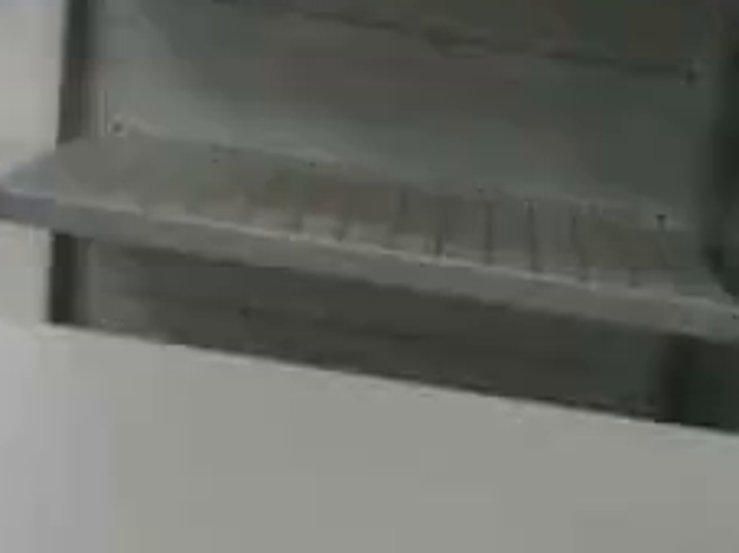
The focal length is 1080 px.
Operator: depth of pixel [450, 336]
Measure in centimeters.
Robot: approx. 156.8 centimeters
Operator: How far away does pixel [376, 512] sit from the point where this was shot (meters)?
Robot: approx. 0.508 meters
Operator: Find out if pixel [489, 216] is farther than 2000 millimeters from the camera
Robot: no
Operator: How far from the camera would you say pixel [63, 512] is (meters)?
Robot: approx. 0.472 meters
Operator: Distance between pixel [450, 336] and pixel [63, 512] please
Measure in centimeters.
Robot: approx. 112.4 centimeters
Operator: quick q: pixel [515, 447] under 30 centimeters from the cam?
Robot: no
